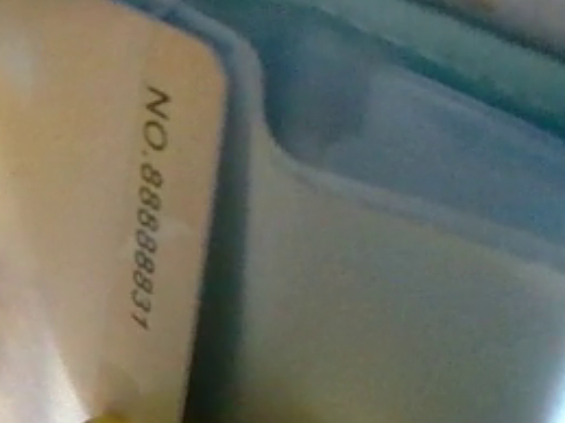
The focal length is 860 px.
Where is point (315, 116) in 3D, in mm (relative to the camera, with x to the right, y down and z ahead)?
(2, -7, 68)

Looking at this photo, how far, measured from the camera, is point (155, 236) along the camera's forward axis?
7.7 centimetres

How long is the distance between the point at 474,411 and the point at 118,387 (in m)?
0.036

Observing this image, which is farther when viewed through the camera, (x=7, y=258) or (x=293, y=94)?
(x=7, y=258)

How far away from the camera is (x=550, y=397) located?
66 mm

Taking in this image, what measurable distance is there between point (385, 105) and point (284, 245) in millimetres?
15

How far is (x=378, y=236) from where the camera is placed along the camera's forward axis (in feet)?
0.222

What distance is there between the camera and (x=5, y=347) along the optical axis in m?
0.100

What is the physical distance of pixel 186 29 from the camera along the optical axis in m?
0.068

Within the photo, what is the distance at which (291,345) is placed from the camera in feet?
0.251

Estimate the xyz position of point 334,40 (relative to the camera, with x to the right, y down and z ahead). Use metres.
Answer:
(0.004, -0.013, 0.067)

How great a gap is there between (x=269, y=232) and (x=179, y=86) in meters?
0.014

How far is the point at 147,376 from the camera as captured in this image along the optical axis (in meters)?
0.083

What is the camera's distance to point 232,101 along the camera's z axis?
0.069 metres

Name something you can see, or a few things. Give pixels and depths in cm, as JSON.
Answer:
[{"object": "tan card", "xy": [38, 166], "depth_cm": 8.4}]

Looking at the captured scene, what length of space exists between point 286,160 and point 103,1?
0.021m
